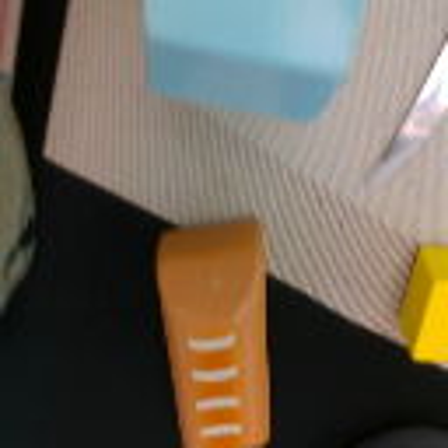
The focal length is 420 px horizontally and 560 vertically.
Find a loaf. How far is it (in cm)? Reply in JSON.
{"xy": [215, 334], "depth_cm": 18.7}
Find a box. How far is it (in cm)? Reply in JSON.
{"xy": [428, 302], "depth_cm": 18.8}
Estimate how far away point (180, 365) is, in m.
0.199
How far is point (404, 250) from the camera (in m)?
0.194
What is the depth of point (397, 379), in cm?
22.4
